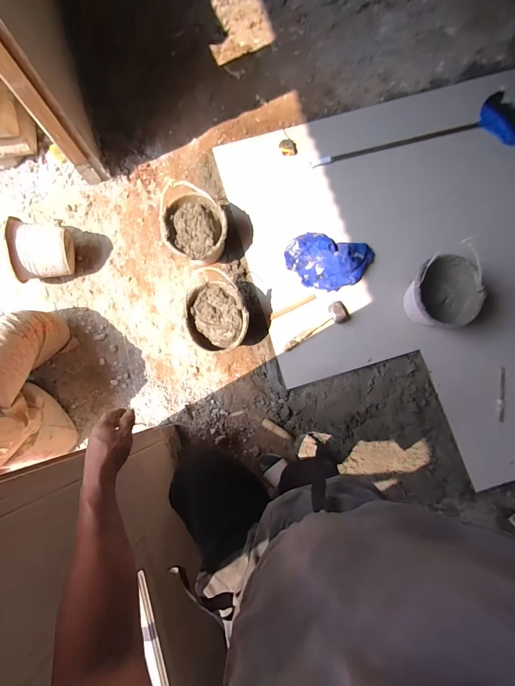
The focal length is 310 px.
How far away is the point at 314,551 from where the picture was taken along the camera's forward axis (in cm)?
33.0

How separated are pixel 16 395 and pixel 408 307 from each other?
1513 mm

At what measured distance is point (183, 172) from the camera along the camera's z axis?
1.521 m

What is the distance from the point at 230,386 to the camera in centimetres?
135.7

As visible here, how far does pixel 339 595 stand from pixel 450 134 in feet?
6.827

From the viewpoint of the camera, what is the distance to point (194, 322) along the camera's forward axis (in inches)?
48.95

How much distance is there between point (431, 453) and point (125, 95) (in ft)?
7.115

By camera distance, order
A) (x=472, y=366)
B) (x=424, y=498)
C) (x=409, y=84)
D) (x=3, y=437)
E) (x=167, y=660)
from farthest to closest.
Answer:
(x=409, y=84) → (x=472, y=366) → (x=424, y=498) → (x=3, y=437) → (x=167, y=660)

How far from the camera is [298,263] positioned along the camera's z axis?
1.386 metres

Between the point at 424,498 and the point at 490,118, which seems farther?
the point at 490,118

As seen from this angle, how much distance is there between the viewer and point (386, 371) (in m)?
1.332

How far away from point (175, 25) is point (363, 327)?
1.837 meters

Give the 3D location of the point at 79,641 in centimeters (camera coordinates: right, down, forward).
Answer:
(-16.3, 27.4, 28.7)

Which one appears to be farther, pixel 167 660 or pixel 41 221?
pixel 41 221

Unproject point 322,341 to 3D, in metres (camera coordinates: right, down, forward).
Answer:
(0.283, -0.005, 1.350)

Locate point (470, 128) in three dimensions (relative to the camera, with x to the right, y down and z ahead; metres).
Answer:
(1.080, -1.087, 1.584)

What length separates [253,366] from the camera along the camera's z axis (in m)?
1.364

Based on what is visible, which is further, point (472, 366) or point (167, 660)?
point (472, 366)

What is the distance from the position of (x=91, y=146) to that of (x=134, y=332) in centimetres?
80.3

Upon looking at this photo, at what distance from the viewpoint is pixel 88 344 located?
139.0 centimetres

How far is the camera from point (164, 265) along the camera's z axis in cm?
144.8

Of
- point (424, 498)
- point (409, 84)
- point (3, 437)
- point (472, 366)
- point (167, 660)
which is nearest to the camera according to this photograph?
point (167, 660)

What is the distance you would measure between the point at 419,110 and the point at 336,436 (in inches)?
66.64
